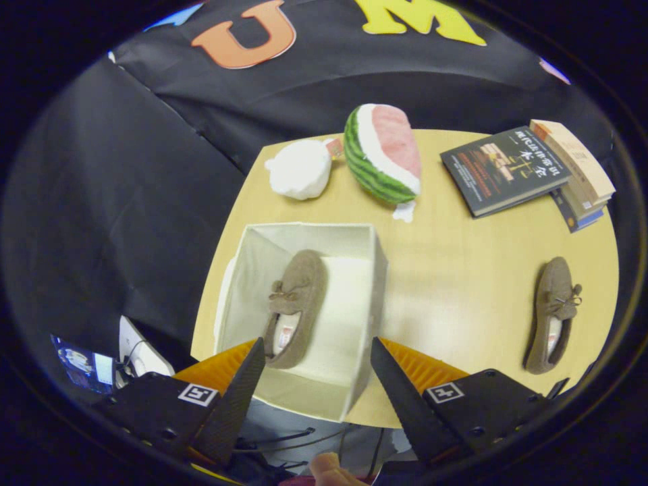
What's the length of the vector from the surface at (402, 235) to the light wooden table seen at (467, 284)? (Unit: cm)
around 16.2 cm
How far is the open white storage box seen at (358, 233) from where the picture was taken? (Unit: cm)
around 27.2 cm
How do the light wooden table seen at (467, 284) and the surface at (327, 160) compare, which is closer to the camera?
the light wooden table seen at (467, 284)
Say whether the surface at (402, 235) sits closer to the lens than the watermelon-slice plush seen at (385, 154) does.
nope
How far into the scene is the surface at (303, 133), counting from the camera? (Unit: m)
around 0.708 m
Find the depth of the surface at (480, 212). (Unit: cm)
around 32.2 cm
